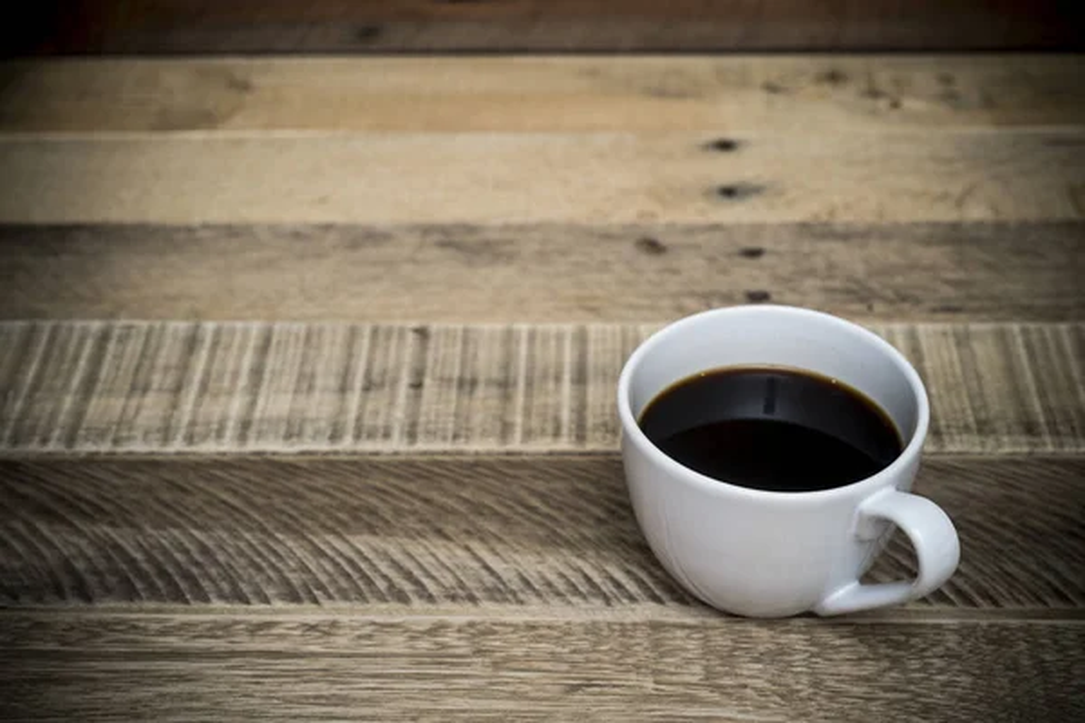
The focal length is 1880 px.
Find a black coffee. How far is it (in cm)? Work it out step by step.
Pixel: (773, 429)
Endpoints: (641, 416), (901, 443)
Span in the image = sqrt((901 - 641)^2 + (443 - 416)^2) = 261 px
Real span ≈ 8.3 cm
Distance from the camera = focal length * real span / span in the image = 1880 * 8.3 / 261 = 59.8 cm
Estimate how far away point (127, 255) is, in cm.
77.6
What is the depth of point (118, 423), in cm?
68.0
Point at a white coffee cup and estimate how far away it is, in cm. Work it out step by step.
Pixel: (782, 523)
Endpoints: (659, 331), (894, 602)
Span in the image = sqrt((894 - 659)^2 + (602 - 331)^2) = 359 px
Real span ≈ 10.8 cm
Distance from the camera = focal length * real span / span in the image = 1880 * 10.8 / 359 = 56.6 cm
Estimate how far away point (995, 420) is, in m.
0.667
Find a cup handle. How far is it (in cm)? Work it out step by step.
Pixel: (923, 541)
Endpoints: (839, 613), (939, 507)
Span in the image = sqrt((939 - 839)^2 + (613 - 507)^2) = 146 px
Real span ≈ 4.2 cm
Distance from the camera = focal length * real span / span in the image = 1880 * 4.2 / 146 = 54.1 cm
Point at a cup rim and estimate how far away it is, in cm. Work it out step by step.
Pixel: (774, 496)
Endpoints: (619, 391), (926, 420)
Span in the image = sqrt((926 - 619)^2 + (420 - 391)^2) = 308 px
Real span ≈ 9.2 cm
Distance from the camera = focal length * real span / span in the image = 1880 * 9.2 / 308 = 56.2 cm
